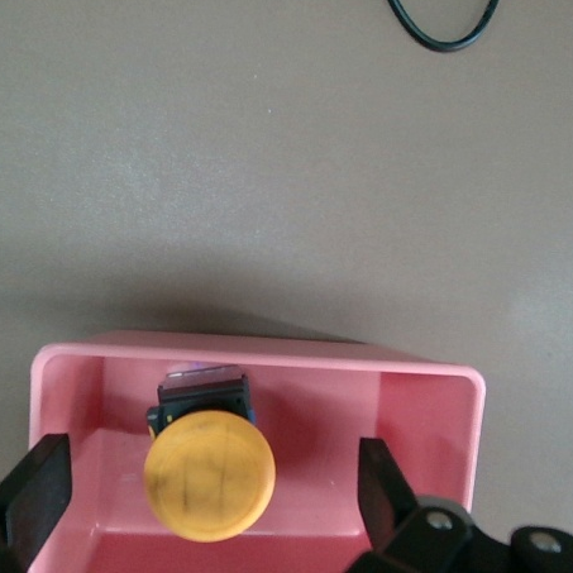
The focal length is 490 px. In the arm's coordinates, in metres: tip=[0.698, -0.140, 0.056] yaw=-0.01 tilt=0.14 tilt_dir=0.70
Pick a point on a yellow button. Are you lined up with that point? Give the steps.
Yellow button: pixel (210, 468)
Spot straight below the gripper: (218, 449)
Error right in the picture ≈ -0.004 m
Error up in the picture ≈ 0.003 m
Picture right, in the arm's axes = (cos(yaw), sin(yaw)) = (cos(-0.01), sin(-0.01)) = (1.000, -0.010)
Picture up, in the arm's axes = (-sin(yaw), cos(yaw)) = (0.010, 1.000)
Move = error right × picture right + error up × picture up = -0.004 × (1.000, -0.010) + 0.003 × (0.010, 1.000) = (-0.004, 0.003) m
New position = tip + move = (0.698, -0.140) + (-0.004, 0.003) = (0.694, -0.137) m
Distance to move = √((-0.004)² + 0.003²) = 0.005 m
Lined up (within 0.02 m)? 0.005 < 0.02, so yes
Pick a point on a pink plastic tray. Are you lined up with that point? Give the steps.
Pink plastic tray: pixel (321, 395)
Spot straight below the gripper: (218, 449)
Error right in the picture ≈ 0.050 m
Error up in the picture ≈ 0.000 m
Picture right, in the arm's axes = (cos(yaw), sin(yaw)) = (cos(-0.01), sin(-0.01)) = (1.000, -0.010)
Picture up, in the arm's axes = (-sin(yaw), cos(yaw)) = (0.010, 1.000)
Move = error right × picture right + error up × picture up = 0.050 × (1.000, -0.010) + 0.000 × (0.010, 1.000) = (0.050, -0.001) m
New position = tip + move = (0.698, -0.140) + (0.050, -0.001) = (0.748, -0.141) m
Distance to move = √(0.050² + (-0.001)²) = 0.050 m
Lined up (within 0.02 m)? 0.050 ≥ 0.02, so no
